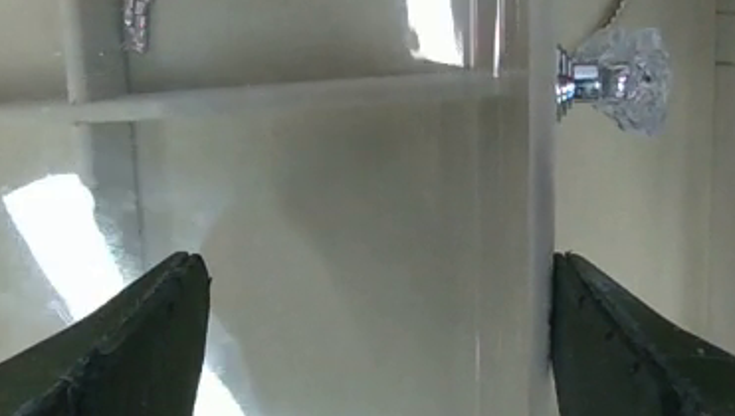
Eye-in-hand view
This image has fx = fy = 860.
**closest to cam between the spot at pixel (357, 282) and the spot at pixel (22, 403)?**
Should be the spot at pixel (22, 403).

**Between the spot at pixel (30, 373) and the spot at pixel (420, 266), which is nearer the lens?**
The closer one is the spot at pixel (30, 373).

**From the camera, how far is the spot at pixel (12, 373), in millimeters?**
Maybe 95 mm.

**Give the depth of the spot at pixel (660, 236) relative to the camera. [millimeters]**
Somewhere near 238 mm.

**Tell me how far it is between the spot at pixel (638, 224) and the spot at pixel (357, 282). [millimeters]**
Approximately 100 mm.

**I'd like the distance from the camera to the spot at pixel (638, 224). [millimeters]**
The depth is 238 mm.

